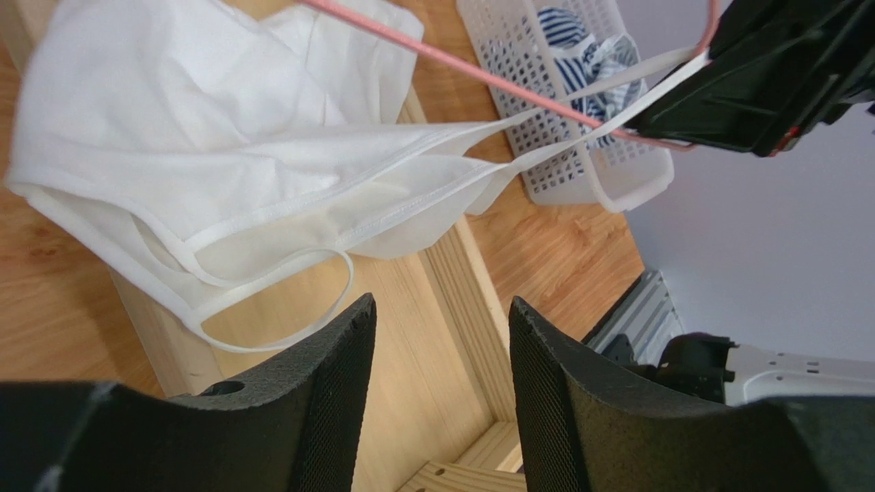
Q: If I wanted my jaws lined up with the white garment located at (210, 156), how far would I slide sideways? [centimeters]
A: Left 12.4 cm.
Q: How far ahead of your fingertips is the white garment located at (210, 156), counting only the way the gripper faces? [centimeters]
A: 10.6 cm.
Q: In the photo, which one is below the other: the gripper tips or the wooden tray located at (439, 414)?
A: The wooden tray located at (439, 414).
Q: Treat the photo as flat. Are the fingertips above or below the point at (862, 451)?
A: Above.
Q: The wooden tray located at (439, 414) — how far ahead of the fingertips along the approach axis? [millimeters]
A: 50 mm.
